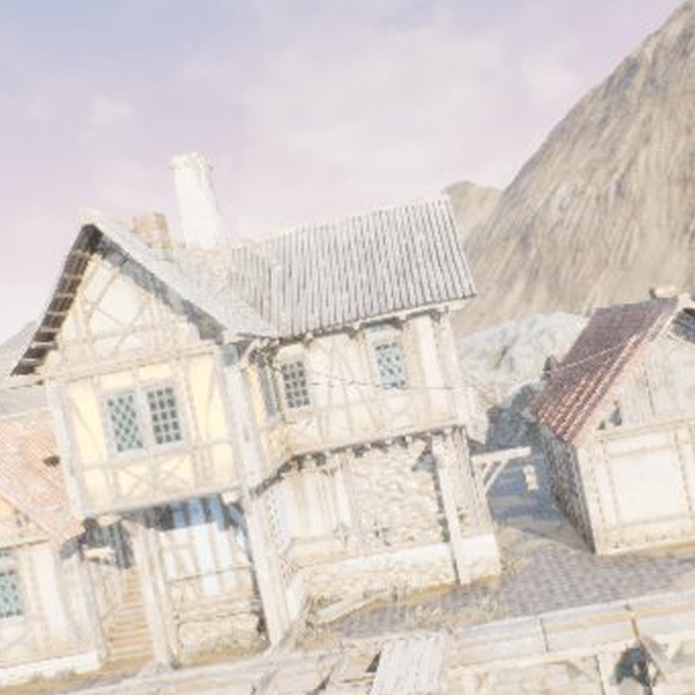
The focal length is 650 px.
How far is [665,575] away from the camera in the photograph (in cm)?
1425

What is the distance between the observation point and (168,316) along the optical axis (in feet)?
45.0

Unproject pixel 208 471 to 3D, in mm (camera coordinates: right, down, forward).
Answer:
(-2868, 2597, 13747)

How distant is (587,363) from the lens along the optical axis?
1908 centimetres

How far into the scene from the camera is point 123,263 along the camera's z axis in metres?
13.8

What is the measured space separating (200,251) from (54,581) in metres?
9.05

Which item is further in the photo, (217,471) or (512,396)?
(512,396)

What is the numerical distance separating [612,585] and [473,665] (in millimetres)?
3797

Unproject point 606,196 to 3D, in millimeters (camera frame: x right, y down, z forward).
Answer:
(29316, -17012, 72371)

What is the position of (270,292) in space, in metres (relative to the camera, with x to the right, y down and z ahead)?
(-2.02, -1.44, 17.32)

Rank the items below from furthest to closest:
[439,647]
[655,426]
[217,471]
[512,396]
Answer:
[512,396], [655,426], [217,471], [439,647]

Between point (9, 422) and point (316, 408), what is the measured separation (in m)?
8.36

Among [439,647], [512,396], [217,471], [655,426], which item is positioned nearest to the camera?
[439,647]

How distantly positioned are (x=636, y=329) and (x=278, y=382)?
9424 millimetres

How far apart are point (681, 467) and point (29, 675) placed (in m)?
16.7

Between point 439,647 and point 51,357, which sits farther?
point 51,357

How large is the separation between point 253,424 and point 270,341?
234cm

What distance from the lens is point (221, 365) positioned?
13.6 m

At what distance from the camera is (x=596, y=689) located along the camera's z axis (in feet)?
42.1

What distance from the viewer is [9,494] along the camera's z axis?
15.3 metres

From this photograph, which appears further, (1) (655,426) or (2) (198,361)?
(1) (655,426)

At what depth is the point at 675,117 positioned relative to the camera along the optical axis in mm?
72523

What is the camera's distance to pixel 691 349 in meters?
15.7
